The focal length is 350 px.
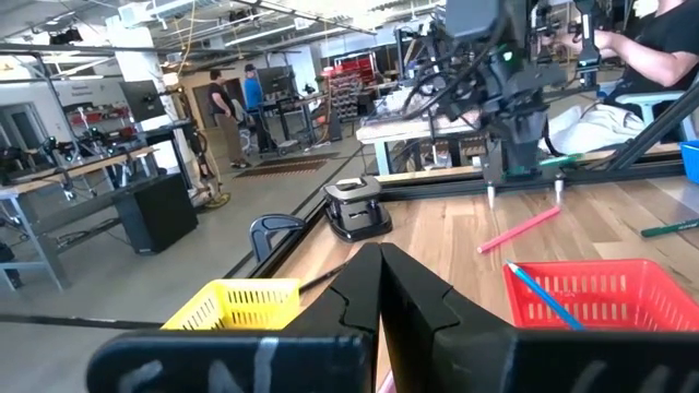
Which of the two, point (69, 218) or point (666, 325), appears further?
point (69, 218)

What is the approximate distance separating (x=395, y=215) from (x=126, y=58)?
511.9cm

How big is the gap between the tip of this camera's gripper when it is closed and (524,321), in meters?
0.26

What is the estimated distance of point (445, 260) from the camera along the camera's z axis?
0.45m

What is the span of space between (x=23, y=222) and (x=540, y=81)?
3.48m

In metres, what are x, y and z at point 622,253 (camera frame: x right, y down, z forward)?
(0.300, 0.060, 0.388)

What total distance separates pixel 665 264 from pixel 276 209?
3396 millimetres

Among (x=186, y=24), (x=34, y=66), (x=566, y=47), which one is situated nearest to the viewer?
(x=566, y=47)

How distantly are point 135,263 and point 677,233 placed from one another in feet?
11.10

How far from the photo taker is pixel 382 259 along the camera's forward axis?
0.299 ft

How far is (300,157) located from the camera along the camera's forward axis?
209.01 inches

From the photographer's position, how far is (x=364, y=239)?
0.56 m

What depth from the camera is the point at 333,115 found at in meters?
5.20

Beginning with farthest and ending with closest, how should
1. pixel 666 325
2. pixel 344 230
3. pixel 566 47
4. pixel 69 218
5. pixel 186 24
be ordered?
pixel 186 24
pixel 69 218
pixel 344 230
pixel 566 47
pixel 666 325

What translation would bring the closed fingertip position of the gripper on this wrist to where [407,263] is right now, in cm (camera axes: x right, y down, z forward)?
(0.4, -0.3, -2.2)

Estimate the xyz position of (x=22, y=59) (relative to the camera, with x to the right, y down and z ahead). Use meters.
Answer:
(-3.376, -1.435, 3.594)

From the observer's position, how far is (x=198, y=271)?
259.7 centimetres

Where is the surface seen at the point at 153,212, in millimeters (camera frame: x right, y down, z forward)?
(-1720, 112, 3048)

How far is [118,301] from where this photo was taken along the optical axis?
238.1cm

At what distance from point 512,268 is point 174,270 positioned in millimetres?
2842

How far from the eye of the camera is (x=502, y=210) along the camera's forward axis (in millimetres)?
553

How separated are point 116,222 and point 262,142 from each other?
228.7cm

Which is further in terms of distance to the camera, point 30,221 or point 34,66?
point 34,66

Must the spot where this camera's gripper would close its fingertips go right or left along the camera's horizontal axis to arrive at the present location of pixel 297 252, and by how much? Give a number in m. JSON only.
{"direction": "left", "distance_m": 0.095}

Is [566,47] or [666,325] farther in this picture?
[566,47]

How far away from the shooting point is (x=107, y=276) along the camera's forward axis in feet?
9.22

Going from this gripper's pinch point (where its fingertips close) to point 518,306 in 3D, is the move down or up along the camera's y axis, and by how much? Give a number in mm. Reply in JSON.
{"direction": "down", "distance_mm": 66}
